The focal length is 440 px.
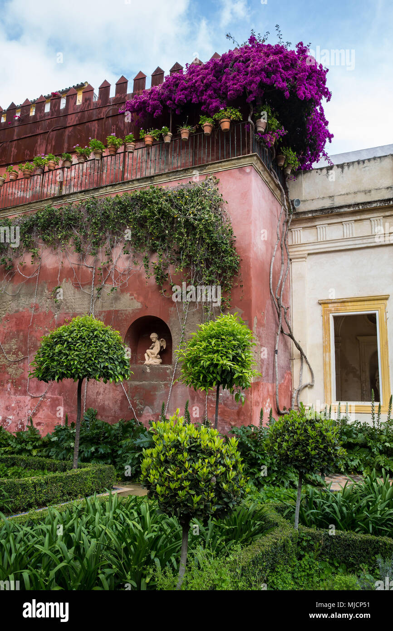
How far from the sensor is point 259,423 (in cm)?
765

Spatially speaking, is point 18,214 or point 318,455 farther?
point 18,214

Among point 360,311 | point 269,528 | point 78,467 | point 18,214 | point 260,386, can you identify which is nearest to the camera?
point 269,528

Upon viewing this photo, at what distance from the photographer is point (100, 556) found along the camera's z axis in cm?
327

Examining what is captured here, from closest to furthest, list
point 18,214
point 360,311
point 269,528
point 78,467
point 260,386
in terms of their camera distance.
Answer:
1. point 269,528
2. point 78,467
3. point 260,386
4. point 360,311
5. point 18,214

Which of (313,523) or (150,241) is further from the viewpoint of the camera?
(150,241)

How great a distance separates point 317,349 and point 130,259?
461 centimetres

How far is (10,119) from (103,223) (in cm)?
718

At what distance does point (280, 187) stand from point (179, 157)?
7.81ft

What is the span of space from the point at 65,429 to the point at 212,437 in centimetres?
581

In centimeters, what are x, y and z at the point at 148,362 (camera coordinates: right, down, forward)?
(-99, 95, 896)

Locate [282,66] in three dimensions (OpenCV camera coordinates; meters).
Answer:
(1.73, -5.00, 8.80)

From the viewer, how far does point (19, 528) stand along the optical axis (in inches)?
149

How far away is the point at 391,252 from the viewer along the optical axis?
949 cm

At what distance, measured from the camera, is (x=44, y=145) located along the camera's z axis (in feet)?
42.7

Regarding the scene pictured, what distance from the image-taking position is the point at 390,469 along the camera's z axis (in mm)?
7188

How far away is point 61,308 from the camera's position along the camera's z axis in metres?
10.0

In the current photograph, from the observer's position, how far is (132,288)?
30.5 ft

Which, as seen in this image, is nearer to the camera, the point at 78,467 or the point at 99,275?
the point at 78,467

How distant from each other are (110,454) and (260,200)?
5.63 metres

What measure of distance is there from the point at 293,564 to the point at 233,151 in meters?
7.73

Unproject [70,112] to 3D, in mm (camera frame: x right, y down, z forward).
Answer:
(-3640, -5870, 12695)

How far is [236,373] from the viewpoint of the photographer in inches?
240
